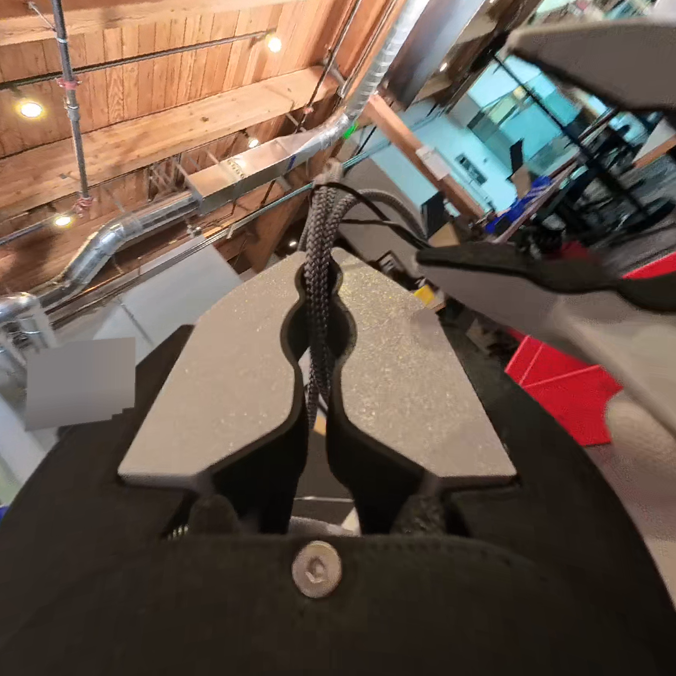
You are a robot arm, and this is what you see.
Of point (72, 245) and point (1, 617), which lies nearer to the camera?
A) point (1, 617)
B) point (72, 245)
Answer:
A) point (1, 617)
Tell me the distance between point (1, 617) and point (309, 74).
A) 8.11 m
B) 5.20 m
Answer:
B) 5.20 m
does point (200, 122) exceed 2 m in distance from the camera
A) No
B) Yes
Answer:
B) Yes
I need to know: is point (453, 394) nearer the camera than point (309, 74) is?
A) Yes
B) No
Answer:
A) Yes
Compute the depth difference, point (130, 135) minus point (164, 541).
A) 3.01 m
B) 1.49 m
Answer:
A) 3.01 m
